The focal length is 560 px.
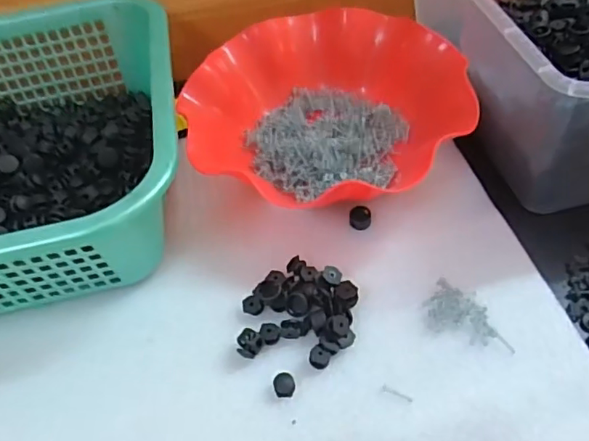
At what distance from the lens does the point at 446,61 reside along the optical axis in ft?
1.458

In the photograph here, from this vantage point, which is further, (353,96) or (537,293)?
(353,96)

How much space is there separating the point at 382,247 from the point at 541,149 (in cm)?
13.0

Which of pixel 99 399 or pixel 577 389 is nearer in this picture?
pixel 577 389

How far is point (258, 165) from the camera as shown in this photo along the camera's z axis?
1.533 ft

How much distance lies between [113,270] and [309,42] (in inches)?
10.72

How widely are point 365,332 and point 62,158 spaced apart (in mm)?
303

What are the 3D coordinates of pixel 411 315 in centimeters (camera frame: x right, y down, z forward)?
(7.8, 6.4, 36.9)

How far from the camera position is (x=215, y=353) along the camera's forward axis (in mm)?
372

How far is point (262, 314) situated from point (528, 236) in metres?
0.205

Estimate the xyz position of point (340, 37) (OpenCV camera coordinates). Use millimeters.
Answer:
(43, -167, 507)

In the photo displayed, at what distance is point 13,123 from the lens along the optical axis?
0.543 m

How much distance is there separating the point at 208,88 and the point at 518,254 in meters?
0.283

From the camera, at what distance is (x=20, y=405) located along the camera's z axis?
357mm

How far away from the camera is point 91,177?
1.528 ft

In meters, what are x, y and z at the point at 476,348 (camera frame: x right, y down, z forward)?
(0.114, 0.080, 0.347)

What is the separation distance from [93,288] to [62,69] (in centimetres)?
25.8

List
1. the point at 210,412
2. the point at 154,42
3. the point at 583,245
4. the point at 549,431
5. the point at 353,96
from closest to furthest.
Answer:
the point at 549,431, the point at 210,412, the point at 583,245, the point at 154,42, the point at 353,96

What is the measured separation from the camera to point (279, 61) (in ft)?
1.696

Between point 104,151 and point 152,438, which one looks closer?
point 152,438

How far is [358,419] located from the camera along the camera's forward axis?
0.332 meters

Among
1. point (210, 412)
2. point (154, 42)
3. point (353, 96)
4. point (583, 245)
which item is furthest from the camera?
point (353, 96)

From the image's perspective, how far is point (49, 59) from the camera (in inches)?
21.12
